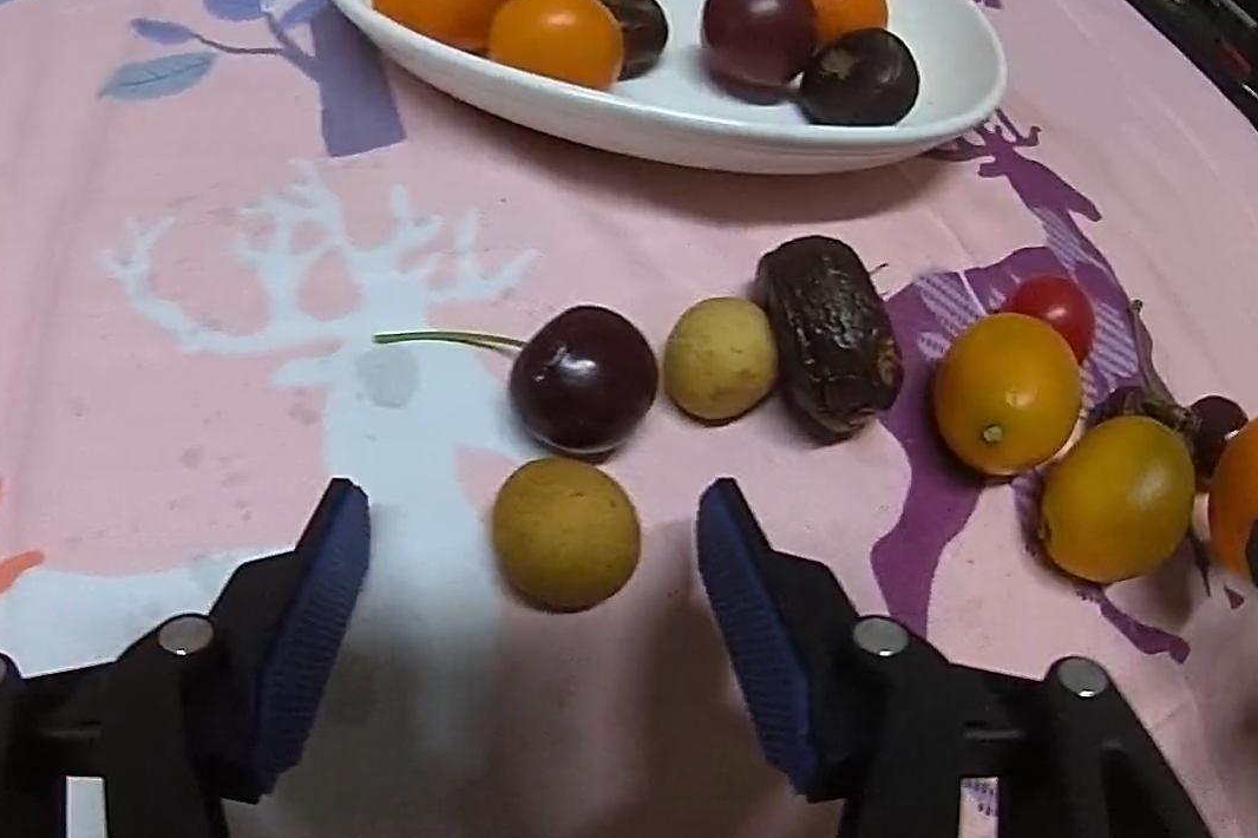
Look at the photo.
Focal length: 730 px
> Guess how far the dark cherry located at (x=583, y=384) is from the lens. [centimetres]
Roughly 13.4 cm.
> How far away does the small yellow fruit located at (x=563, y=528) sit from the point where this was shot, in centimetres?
Around 11.5 cm.
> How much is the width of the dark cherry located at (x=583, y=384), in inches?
1.1 in or so.
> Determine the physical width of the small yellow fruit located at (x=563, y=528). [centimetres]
I'd put it at 2.5 cm.
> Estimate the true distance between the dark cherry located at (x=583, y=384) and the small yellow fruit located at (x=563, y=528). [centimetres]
My estimate is 2.9 cm.
